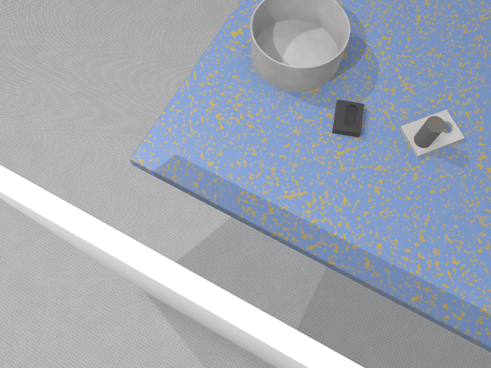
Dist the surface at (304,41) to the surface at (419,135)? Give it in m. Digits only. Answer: 0.299
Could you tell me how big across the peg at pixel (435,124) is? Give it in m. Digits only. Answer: 0.032
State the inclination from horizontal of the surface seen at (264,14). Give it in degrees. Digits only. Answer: 88
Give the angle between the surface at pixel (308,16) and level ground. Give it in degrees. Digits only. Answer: 88
